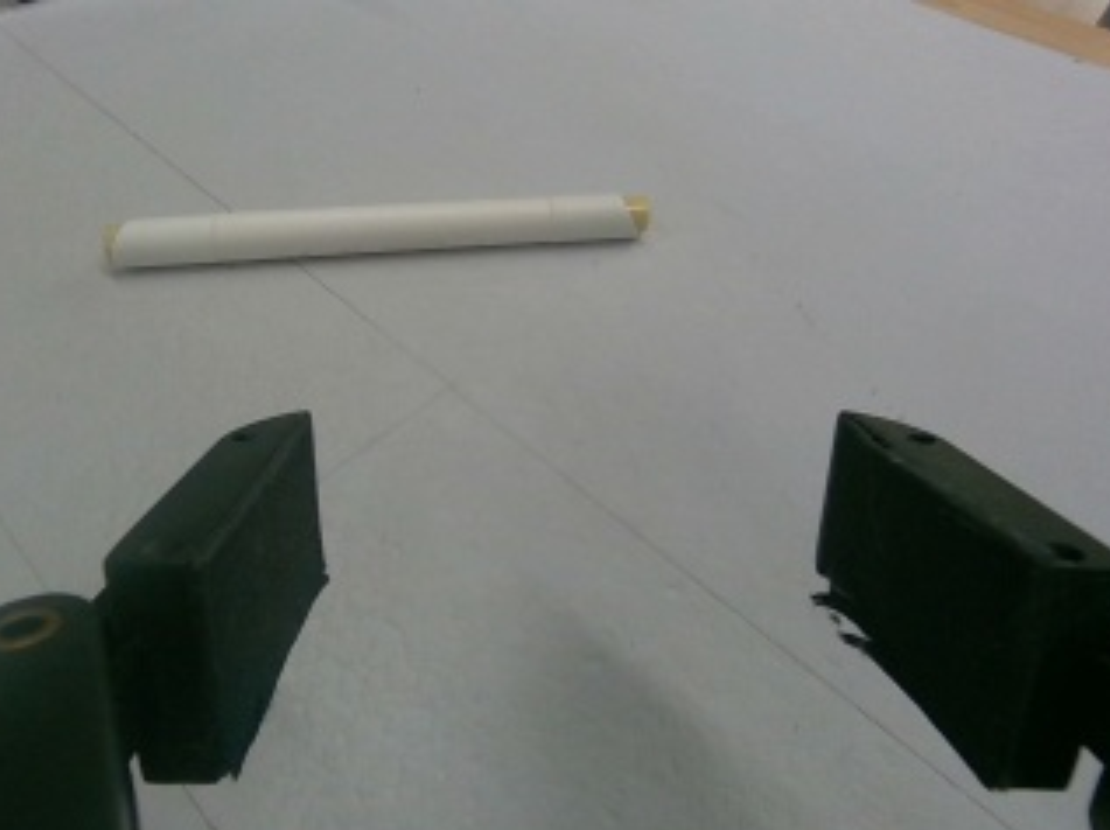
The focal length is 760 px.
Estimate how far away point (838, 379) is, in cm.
19.0
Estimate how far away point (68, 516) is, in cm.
15.8
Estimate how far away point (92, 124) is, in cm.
24.9
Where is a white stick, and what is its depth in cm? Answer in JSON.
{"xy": [376, 225], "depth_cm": 20.8}
